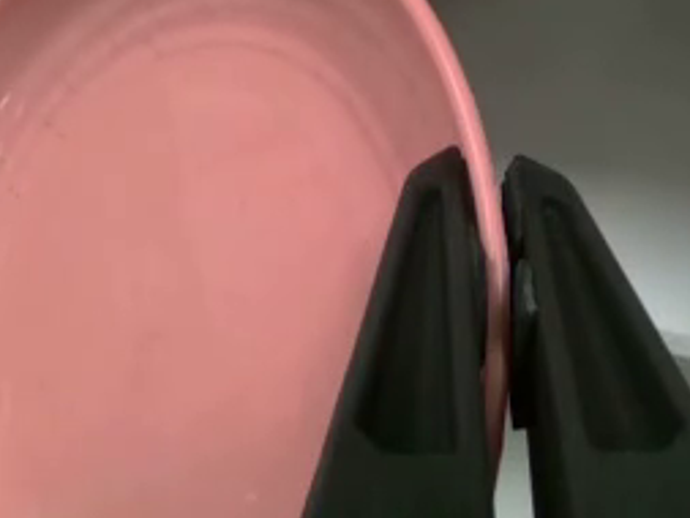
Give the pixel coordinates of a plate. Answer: (132, 287)
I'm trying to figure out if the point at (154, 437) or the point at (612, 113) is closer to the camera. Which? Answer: point at (154, 437)
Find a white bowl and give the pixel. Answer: Not in this picture.
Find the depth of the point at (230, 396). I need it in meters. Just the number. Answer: 0.155
